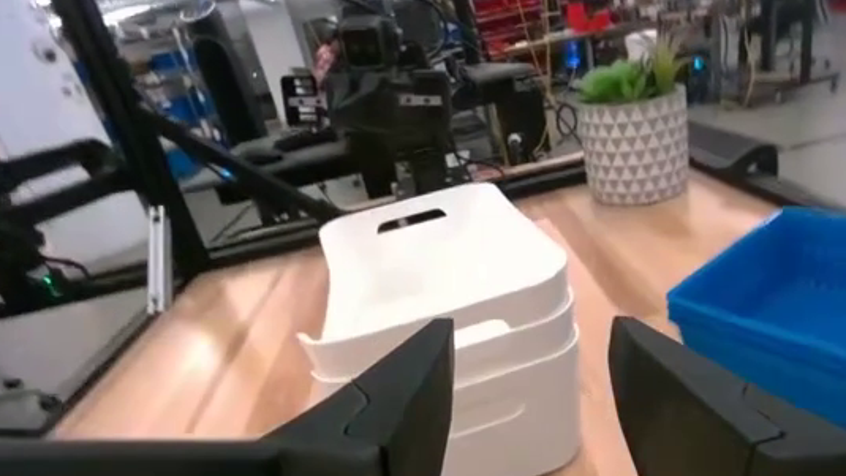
fingertips → the blue basket near (812, 310) (m): 0.345
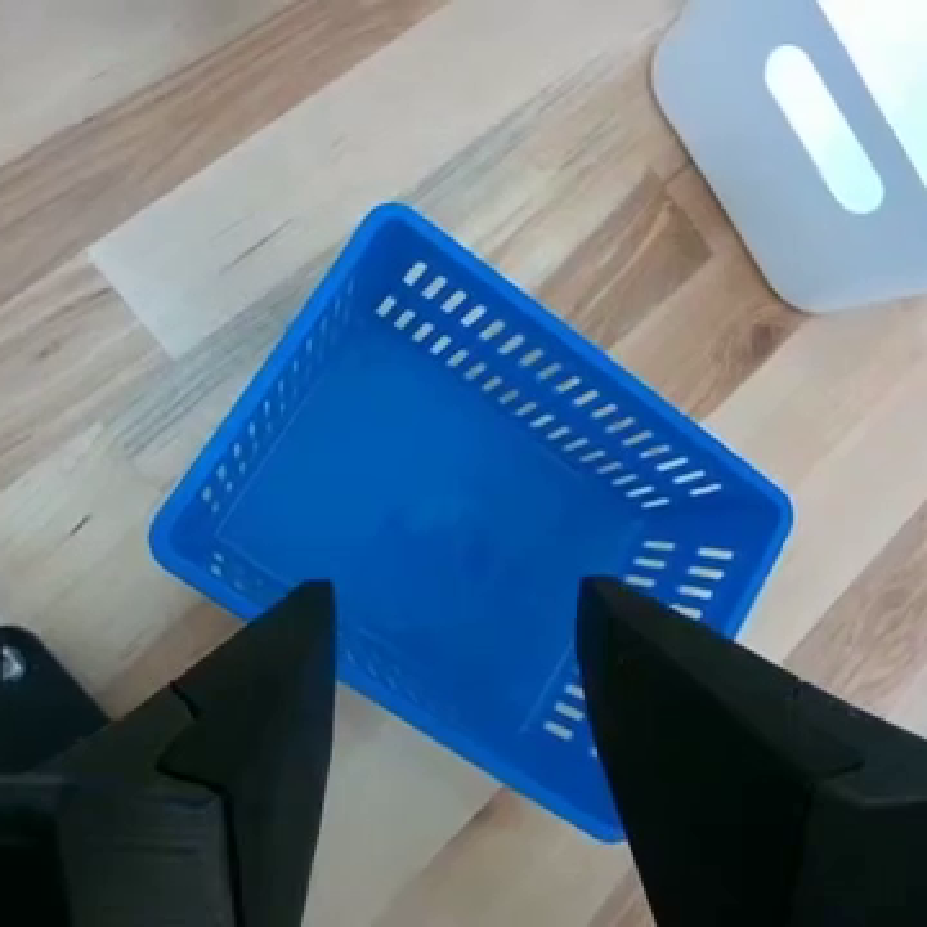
fingertips → the blue basket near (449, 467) (m): 0.171
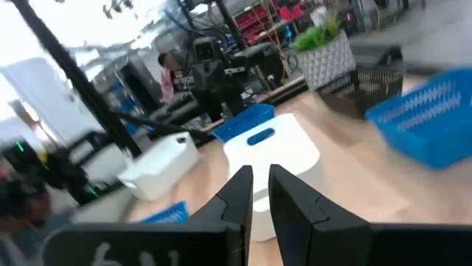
fingertips → the blue basket near (422, 119) (m): 0.367
